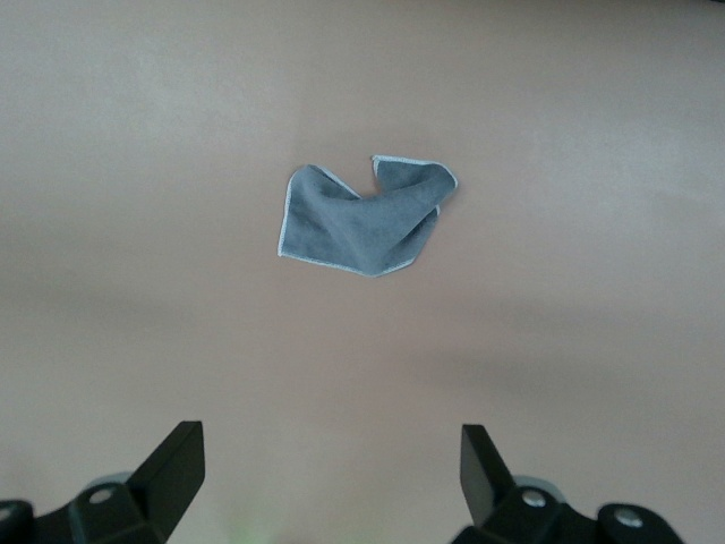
Prompt: depth of the towel at column 363, row 221
No need to be exact.
Response: ~527 mm.

Prompt: depth of the point at column 368, row 373
No need to be exact.
Response: ~612 mm.

Prompt: depth of the point at column 493, row 109
No need to be exact.
Response: ~538 mm.

Prompt: depth of the point at column 565, row 101
No need to be exact.
Response: ~536 mm.

Prompt: depth of the point at column 223, row 101
No need to be exact.
Response: ~535 mm.

Prompt: depth of the point at column 607, row 252
No need to be exact.
Response: ~576 mm.

Prompt: Next, the distance between the point at column 512, row 370 and the towel at column 363, row 221. No need to be exact.
Response: ~299 mm.

Prompt: What's the spatial distance between the point at column 493, row 109 and the point at column 368, row 373? No need to be exact.
Response: ~381 mm.

